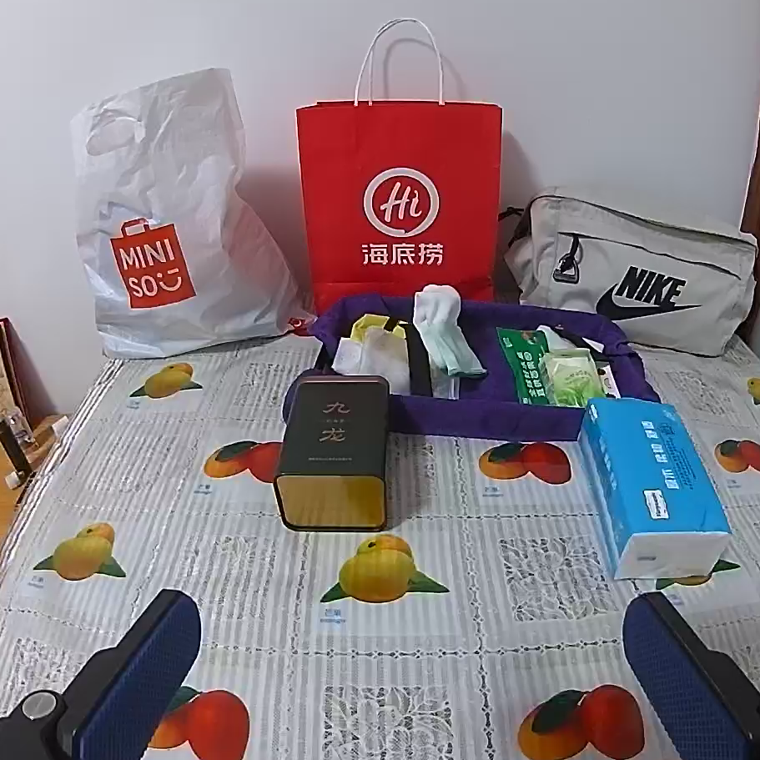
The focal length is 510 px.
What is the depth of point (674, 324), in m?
0.588
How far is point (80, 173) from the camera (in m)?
0.394
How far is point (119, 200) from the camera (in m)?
0.414
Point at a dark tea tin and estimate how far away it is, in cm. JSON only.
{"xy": [334, 455], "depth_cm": 36.1}
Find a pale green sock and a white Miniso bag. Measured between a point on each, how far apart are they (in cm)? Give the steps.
Pale green sock: pixel (446, 338), depth ≈ 49.8 cm
White Miniso bag: pixel (171, 221), depth ≈ 43.9 cm
Difference in the image plane ≈ 30.2 cm
Depth difference = 49.8 - 43.9 = 5.9 cm
Straight-line distance = √(difference in the image plane² + depth difference²) = √(30.2² + 5.9²) = 30.8 cm
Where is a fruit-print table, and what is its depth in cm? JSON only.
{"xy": [388, 621], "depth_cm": 32.8}
